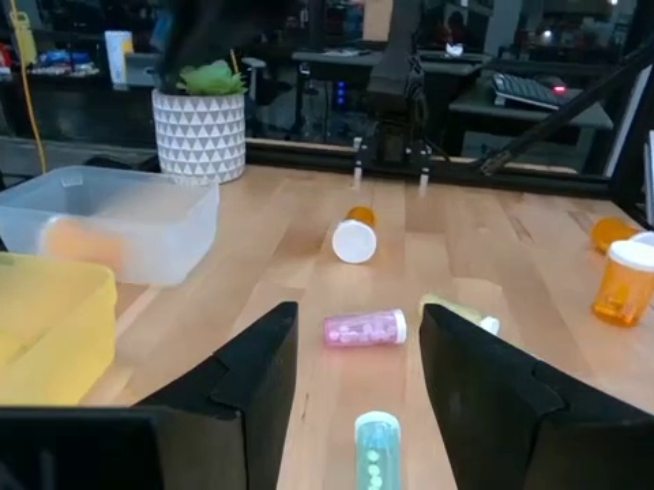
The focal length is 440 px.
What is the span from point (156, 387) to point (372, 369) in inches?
6.01

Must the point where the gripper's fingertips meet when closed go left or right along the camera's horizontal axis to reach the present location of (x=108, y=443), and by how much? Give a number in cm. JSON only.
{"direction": "left", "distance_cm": 2.6}

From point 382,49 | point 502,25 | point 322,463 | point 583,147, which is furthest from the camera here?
point 502,25

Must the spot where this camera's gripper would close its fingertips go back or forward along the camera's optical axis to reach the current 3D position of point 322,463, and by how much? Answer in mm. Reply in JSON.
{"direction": "forward", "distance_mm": 144}

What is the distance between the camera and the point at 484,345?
0.081m

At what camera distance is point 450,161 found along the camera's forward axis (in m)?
0.755

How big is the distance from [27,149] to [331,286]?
354.2 cm

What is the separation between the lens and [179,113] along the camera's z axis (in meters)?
0.606

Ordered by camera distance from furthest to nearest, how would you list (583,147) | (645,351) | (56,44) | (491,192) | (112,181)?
1. (56,44)
2. (583,147)
3. (491,192)
4. (112,181)
5. (645,351)

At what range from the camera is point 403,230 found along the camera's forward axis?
0.550 m

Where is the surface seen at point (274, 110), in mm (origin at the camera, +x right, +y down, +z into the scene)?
(-383, -976, 3212)

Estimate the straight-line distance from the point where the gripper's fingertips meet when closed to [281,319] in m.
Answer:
0.024

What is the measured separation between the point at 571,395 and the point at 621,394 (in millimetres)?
326

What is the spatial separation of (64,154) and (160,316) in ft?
10.584

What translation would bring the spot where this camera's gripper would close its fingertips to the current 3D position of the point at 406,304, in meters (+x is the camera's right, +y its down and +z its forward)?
(0.064, 0.034, 0.297)

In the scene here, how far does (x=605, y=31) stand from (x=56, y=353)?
149.85 inches

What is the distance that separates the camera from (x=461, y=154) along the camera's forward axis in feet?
3.816

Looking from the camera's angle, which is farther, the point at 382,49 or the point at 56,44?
the point at 56,44

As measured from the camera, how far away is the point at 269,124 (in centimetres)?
326.7

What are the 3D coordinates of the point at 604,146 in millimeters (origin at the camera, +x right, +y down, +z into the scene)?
(645, -230, 1028)

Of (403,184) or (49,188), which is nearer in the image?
(49,188)

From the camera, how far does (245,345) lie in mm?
80

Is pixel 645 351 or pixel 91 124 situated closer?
pixel 645 351

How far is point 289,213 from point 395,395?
32.2cm

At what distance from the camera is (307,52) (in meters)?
1.179

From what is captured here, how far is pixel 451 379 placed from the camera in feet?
0.278

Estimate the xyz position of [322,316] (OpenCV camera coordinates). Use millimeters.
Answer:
(-4, 62, 380)
